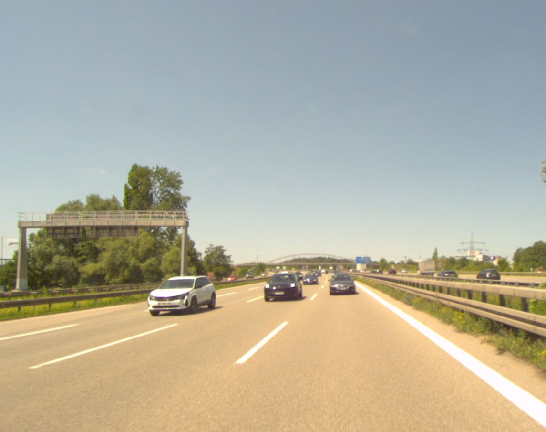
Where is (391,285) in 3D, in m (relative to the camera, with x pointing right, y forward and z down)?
(8.37, 29.00, 4.84)

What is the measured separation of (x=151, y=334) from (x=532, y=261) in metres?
70.5

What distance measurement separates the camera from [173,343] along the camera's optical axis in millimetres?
11126

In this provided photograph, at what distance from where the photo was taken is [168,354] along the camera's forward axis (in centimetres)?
966

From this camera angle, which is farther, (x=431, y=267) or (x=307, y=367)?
(x=431, y=267)

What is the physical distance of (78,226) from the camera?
49.0m

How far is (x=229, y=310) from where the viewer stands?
67.6ft

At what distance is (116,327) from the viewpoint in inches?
627

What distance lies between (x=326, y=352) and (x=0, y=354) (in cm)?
779

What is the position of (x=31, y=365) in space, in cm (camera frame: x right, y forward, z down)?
(-477, 937, 308)

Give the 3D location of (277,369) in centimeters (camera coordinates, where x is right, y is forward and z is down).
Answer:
(11, 741, 270)

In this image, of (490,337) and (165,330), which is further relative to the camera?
(165,330)

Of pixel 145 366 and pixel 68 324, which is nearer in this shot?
pixel 145 366

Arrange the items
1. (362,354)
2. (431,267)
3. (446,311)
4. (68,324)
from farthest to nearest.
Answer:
(431,267) → (68,324) → (446,311) → (362,354)

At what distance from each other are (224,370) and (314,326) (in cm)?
584

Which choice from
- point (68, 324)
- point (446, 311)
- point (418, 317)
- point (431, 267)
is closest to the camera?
point (446, 311)

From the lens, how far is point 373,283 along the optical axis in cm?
3881

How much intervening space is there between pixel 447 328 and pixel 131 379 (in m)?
7.81

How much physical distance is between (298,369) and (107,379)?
3.18 metres

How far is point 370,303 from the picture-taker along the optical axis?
2030cm

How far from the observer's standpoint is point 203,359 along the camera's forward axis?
8918mm

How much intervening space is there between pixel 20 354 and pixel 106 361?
2.86 metres

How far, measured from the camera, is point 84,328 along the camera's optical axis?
53.4 ft
